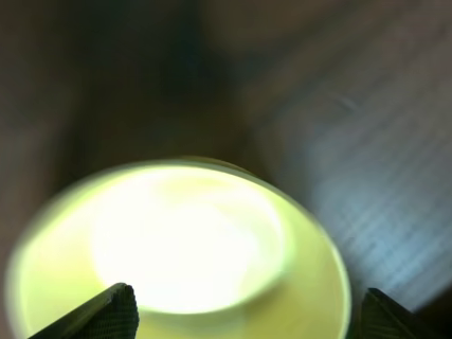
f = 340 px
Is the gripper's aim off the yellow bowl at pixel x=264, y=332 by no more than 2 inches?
no
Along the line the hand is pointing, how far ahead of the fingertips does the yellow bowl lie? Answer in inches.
2.2
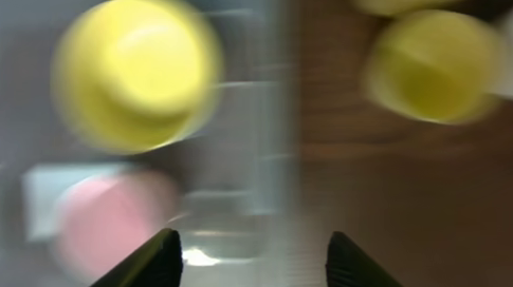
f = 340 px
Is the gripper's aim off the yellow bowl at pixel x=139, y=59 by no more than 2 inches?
no
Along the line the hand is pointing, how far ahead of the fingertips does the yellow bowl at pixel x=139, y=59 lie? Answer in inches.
9.5
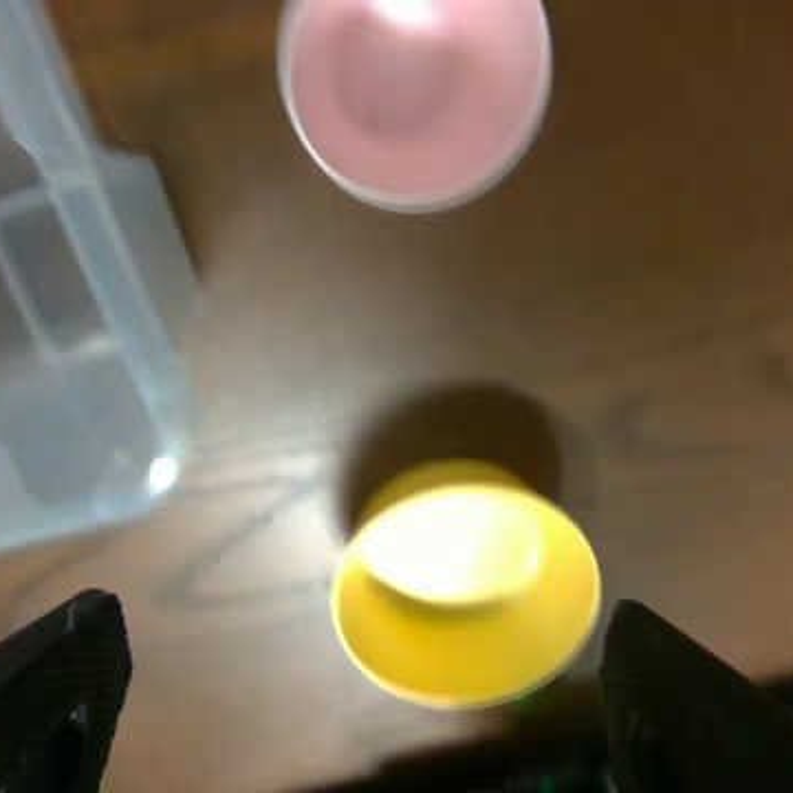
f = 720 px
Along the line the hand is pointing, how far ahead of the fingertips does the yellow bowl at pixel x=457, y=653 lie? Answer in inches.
7.9
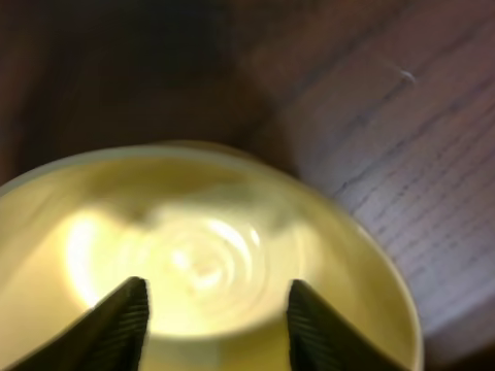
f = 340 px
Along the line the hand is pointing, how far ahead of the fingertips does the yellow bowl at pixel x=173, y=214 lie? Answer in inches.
1.1
